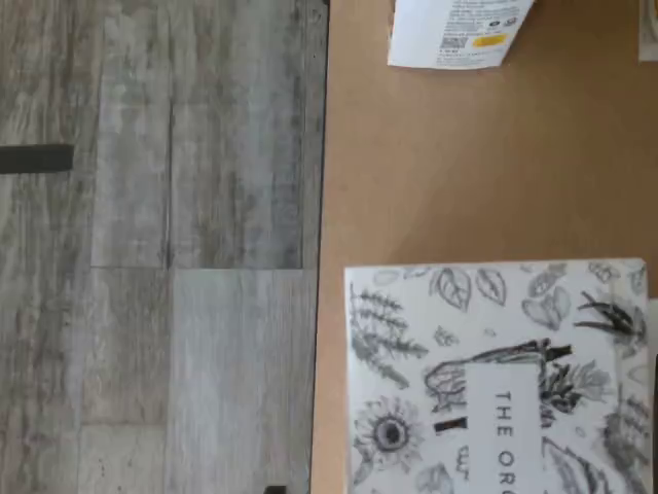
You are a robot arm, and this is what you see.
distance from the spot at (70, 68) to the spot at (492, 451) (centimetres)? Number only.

39.0

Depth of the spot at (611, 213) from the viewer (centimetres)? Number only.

31.2

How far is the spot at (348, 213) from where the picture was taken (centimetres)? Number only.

31.9

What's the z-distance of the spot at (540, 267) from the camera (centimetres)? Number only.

13.1

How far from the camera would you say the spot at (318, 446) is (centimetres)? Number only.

30.9

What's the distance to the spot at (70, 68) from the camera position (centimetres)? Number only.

41.2

